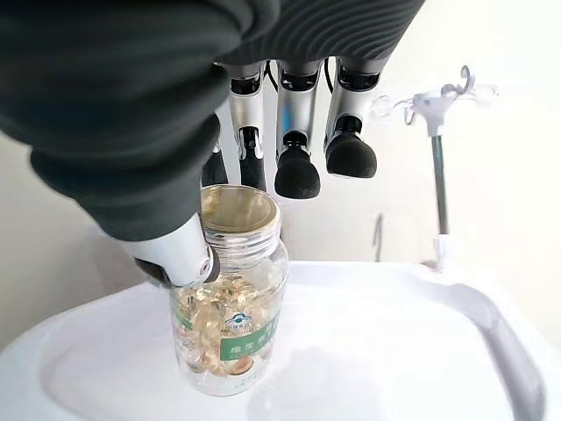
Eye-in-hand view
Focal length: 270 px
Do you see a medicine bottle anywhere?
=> Yep
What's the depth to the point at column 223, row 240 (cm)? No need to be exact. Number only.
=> 10
